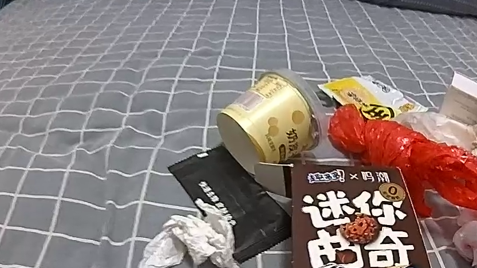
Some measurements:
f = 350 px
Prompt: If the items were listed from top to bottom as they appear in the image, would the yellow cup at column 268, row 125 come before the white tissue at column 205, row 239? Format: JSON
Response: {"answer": "yes"}

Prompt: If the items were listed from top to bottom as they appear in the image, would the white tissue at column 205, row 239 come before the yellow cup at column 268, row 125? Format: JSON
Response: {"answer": "no"}

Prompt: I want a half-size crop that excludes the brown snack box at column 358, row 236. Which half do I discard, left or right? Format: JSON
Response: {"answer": "right"}

